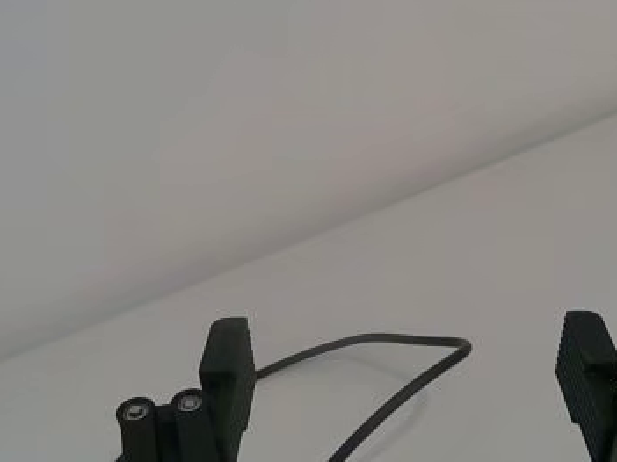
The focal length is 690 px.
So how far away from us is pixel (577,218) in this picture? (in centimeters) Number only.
47.8

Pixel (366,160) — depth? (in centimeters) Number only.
56.5

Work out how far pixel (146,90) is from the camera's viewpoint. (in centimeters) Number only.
49.9

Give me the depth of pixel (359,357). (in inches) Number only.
16.7

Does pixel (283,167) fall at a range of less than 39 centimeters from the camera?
no

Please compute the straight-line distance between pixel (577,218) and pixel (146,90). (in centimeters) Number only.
31.3

